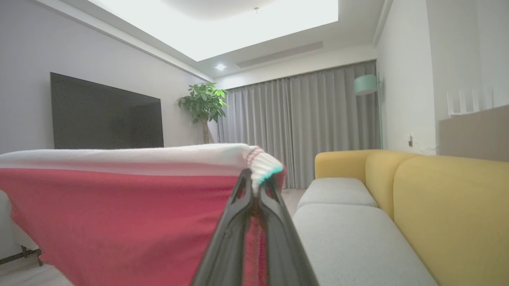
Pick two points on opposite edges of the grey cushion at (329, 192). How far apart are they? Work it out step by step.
Actual span ≈ 52.4 cm
Endpoints: (304, 193), (368, 191)
Span in the image = √((368 − 304)² + (193 − 191)²) = 64 px
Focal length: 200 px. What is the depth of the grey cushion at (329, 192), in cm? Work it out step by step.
Distance from the camera = focal length × actual span / span in the image = 200 × 52.4 / 64 = 163.8 cm
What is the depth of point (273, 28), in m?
2.734
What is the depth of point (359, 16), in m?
2.423
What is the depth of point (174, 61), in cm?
309.4
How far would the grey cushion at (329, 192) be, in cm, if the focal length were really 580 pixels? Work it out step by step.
Distance from the camera = focal length × actual span / span in the image = 580 × 52.4 / 64 = 474.9 cm
